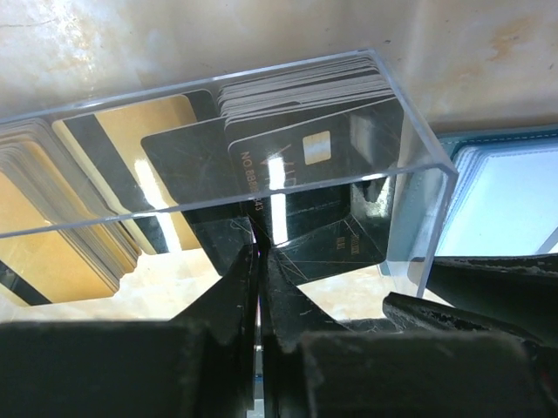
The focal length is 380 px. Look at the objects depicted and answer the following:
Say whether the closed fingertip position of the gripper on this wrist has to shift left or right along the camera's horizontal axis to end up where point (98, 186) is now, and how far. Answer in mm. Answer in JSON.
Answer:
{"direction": "left", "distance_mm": 49}

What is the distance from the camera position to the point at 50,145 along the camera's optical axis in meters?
0.129

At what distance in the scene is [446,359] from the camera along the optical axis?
0.106 feet

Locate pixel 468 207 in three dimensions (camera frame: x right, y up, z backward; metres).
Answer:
(0.087, 0.001, -0.178)

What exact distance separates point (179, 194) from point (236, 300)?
0.036m

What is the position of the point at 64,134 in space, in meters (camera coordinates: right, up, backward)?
(-0.078, 0.027, -0.132)

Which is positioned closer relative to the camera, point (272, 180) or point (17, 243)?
point (272, 180)

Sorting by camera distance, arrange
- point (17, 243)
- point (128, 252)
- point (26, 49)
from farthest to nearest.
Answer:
point (128, 252), point (17, 243), point (26, 49)

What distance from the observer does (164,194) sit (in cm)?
10.7

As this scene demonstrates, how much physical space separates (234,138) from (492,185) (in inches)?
4.72

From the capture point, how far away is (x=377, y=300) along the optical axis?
0.264m

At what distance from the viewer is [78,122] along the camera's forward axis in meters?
0.133

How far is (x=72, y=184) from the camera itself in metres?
0.121

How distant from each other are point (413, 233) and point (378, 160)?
42 mm

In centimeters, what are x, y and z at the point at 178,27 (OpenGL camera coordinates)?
(-3.3, 5.9, -11.9)

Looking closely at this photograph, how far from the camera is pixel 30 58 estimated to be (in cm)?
12.2

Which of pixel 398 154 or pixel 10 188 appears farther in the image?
pixel 10 188

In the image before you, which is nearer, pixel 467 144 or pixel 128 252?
pixel 467 144

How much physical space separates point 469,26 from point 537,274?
82mm

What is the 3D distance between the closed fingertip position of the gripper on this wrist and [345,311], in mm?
147

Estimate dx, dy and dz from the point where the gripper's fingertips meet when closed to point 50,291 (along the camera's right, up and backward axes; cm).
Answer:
(-10.3, -2.1, -2.7)

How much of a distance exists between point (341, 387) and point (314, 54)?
0.395 feet

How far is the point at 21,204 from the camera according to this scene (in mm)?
119

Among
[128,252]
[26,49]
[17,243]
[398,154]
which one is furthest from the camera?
[128,252]

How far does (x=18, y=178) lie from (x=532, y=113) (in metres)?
0.194

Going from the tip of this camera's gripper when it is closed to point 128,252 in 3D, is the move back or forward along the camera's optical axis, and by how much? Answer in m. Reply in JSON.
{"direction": "forward", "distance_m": 0.030}

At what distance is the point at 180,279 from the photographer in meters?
0.230
